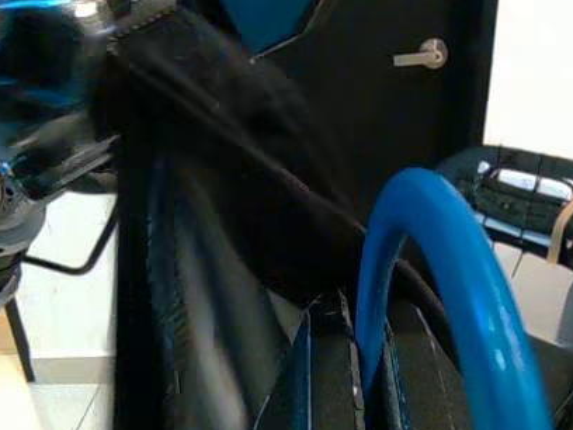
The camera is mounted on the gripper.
Prompt: How far is point [454, 427] from me, looking through this camera in inches? Return JSON.
Response: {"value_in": 2.6}

Prompt: Which lies at a shorter distance from the camera: point [410, 321] or point [562, 200]? Return JSON.
Response: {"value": "point [410, 321]"}

Prompt: In this picture, how far from the camera is point [434, 373] in inches? Return JSON.
Response: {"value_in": 2.9}

Prompt: please estimate depth for point [306, 330]
Give it in inches. Return JSON.
Response: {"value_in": 3.2}

Prompt: what is distance between point [426, 418] and point [562, 200]
Give it in inches. Return JSON.
Response: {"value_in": 36.1}

Prompt: distance from camera to point [426, 418] in inches? Return JSON.
Response: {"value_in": 2.7}

Prompt: Find the depth of point [493, 51]. Give it in inches. Return JSON.
Response: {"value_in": 44.6}

